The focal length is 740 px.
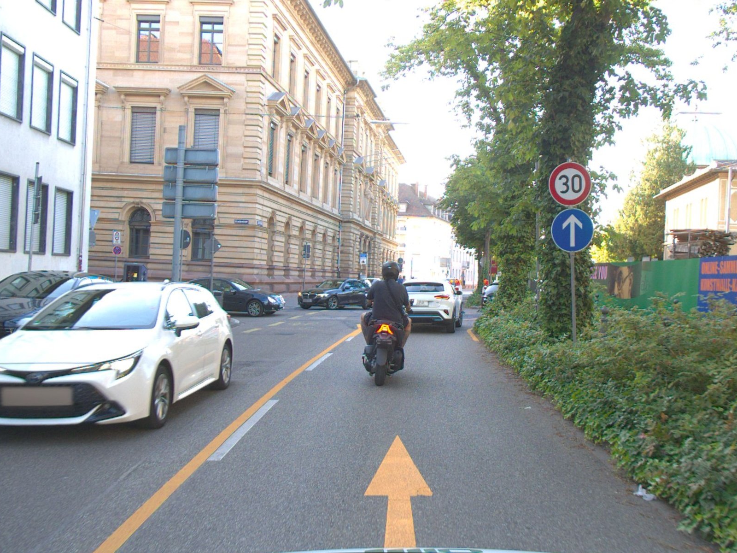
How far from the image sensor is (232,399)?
937cm

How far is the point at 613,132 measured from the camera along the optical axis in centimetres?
1228

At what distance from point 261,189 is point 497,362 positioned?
26236 mm

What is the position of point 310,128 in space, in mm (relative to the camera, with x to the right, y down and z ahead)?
(-3698, -8936, 47264)

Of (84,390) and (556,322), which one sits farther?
(556,322)

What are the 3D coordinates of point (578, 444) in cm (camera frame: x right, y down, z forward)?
(195, 148, 689)

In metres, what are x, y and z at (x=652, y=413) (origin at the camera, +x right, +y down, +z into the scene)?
(2.24, 1.03, 5.82)

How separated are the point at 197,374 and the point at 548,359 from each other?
14.1ft

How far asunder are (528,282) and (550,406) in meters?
12.1

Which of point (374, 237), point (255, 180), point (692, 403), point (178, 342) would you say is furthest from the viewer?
point (374, 237)

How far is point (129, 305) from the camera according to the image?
9.58 meters

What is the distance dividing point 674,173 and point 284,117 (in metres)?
47.0

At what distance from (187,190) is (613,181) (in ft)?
50.8

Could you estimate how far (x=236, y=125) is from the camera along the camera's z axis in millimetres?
37695

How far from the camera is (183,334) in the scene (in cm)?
845

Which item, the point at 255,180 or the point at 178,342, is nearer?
the point at 178,342

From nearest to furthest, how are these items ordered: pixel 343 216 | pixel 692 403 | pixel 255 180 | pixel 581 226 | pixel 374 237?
pixel 692 403 < pixel 581 226 < pixel 255 180 < pixel 343 216 < pixel 374 237

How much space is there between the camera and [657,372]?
732 cm

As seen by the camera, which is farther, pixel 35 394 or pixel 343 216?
pixel 343 216

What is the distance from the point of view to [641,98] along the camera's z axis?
39.4 feet

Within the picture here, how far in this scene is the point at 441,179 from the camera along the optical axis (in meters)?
59.2

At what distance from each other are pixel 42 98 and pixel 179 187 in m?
4.64

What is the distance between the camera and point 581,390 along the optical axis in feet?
26.8
